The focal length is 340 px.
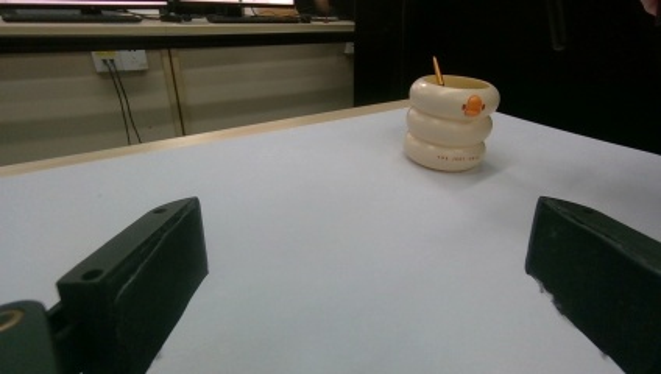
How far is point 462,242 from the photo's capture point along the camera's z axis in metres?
0.290

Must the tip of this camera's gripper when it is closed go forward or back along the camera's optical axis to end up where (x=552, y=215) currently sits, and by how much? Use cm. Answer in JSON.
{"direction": "back", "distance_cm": 3.5}

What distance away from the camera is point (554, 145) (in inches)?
19.71

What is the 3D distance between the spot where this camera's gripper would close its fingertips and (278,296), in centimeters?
14.1

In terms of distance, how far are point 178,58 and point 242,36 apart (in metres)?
0.415

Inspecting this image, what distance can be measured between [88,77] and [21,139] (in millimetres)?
311

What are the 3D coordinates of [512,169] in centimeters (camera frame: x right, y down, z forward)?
(22.9, -2.3, 42.5)

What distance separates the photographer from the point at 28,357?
45mm

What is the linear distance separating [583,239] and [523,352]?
6.44 inches

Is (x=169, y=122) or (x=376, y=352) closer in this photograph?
(x=376, y=352)

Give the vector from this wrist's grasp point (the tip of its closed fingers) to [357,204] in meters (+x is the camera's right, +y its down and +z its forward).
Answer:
(0.017, 0.010, 0.225)

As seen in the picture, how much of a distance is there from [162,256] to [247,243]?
0.704ft

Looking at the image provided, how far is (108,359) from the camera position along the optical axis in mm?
56

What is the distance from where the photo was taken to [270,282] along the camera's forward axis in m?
0.241

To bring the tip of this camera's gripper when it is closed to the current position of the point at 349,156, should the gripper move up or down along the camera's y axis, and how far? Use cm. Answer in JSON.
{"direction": "up", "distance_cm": 4.7}

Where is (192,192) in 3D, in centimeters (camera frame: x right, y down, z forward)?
(-14.2, 0.5, 34.7)

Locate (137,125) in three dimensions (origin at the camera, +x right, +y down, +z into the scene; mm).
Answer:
(-791, -255, 1382)

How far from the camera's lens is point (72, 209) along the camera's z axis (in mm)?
312

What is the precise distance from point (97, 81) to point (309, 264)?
1.365 m

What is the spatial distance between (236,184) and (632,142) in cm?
112.9

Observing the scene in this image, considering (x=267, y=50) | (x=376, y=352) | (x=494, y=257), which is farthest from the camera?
(x=267, y=50)

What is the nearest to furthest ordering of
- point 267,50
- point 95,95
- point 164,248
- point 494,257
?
1. point 164,248
2. point 494,257
3. point 95,95
4. point 267,50

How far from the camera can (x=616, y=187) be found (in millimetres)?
387

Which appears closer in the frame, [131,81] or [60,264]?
[60,264]

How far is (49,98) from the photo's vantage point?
1.174 m

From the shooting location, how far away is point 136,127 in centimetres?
138.1

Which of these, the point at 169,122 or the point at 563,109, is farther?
the point at 169,122
